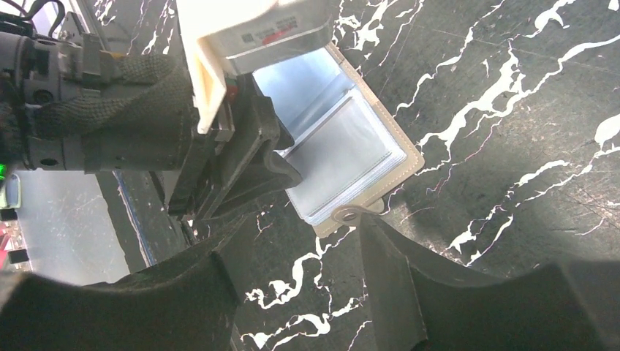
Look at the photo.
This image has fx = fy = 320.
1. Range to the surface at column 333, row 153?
23.9 cm.
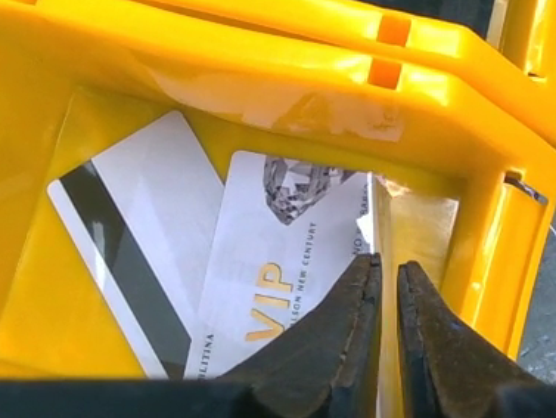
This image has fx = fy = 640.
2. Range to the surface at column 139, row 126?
23.5 cm.
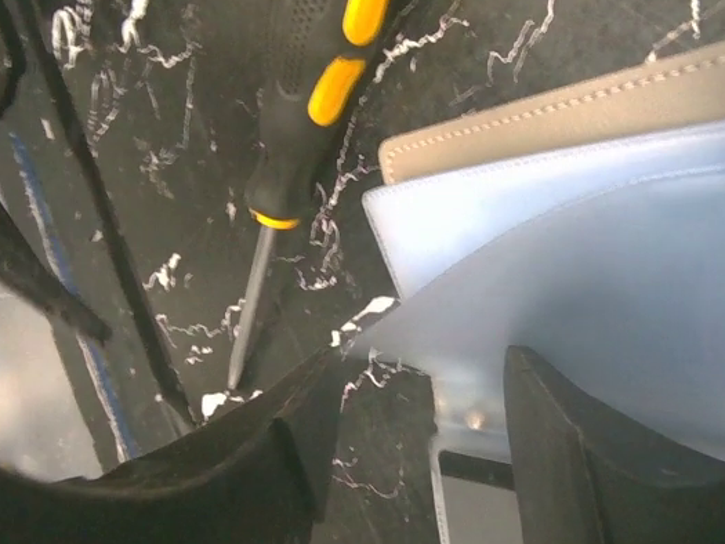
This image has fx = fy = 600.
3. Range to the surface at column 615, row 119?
12.3 cm.
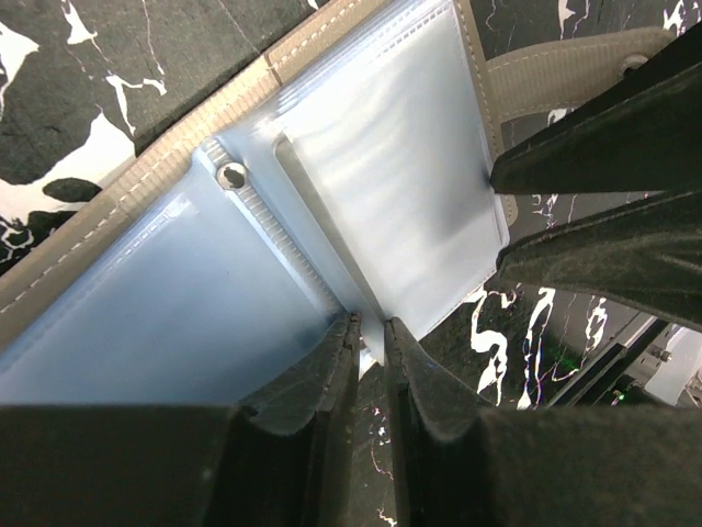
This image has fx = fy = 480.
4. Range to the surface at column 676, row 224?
9.6 cm.
